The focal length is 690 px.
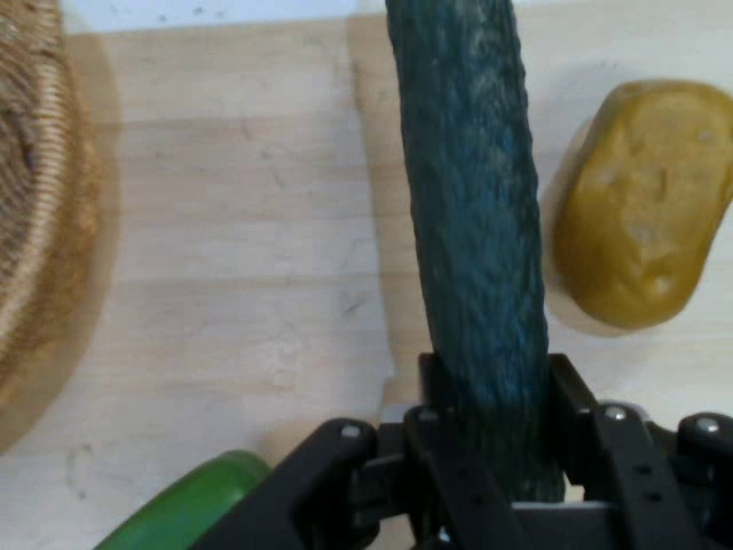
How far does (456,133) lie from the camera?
16.0cm

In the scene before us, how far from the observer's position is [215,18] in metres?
0.32

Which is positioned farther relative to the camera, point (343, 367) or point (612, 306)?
point (343, 367)

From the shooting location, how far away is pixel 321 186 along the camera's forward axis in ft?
0.99

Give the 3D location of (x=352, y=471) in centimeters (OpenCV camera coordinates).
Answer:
(-0.3, 3.7, 12.9)

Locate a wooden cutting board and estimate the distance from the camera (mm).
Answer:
(230,229), 302 mm

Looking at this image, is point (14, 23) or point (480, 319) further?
point (14, 23)

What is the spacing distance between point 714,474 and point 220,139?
0.790 ft

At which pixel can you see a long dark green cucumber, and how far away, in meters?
(475, 229), 0.161 meters

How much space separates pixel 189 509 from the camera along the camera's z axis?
0.748 feet

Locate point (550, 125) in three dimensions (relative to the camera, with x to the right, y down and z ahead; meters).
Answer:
(0.079, -0.064, 0.299)

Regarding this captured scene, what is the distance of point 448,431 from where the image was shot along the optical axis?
0.13 meters

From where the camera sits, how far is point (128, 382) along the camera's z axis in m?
0.29

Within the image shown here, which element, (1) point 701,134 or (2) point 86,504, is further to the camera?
(2) point 86,504

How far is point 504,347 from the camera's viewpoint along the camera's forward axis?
163mm

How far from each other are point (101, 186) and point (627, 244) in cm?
22.1

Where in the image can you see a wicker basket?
(29, 229)

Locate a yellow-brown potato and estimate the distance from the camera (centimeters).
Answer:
[641,219], 23.4 centimeters

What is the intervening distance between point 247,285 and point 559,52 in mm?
170

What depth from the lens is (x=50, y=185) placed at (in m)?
0.22

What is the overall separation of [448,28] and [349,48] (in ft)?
0.54
